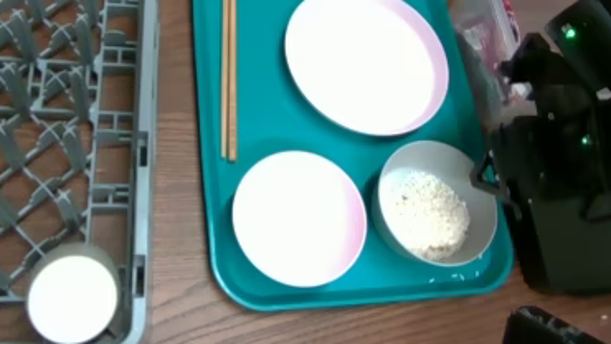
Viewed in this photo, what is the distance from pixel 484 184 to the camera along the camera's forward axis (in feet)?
1.703

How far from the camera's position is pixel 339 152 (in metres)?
0.557

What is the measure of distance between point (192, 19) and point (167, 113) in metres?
0.115

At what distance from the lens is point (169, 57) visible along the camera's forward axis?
0.538m

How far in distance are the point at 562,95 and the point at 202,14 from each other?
35.0cm

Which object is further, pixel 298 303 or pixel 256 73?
pixel 256 73

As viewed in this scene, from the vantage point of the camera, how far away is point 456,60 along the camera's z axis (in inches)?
25.03

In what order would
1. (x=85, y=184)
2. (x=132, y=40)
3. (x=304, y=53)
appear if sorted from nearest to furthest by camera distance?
(x=85, y=184), (x=132, y=40), (x=304, y=53)

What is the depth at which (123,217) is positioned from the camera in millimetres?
466

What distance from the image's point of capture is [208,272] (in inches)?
19.01

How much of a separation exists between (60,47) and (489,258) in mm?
472

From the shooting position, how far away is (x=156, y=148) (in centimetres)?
50.4

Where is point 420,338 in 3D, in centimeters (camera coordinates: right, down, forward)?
(10.5, 15.4, 52.3)

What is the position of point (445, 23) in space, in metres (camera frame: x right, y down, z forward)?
(0.163, -0.175, 0.644)

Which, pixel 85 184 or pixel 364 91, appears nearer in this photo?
pixel 85 184

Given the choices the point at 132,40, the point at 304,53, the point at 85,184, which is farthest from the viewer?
the point at 304,53

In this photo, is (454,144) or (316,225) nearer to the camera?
(316,225)

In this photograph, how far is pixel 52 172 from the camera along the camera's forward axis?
0.455 m

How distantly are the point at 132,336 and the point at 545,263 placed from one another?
0.400m

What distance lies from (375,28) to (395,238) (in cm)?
24.7

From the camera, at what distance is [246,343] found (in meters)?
0.474

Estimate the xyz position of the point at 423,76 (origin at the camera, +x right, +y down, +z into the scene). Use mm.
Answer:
(130, -107, 611)

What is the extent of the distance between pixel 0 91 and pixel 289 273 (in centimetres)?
31.0
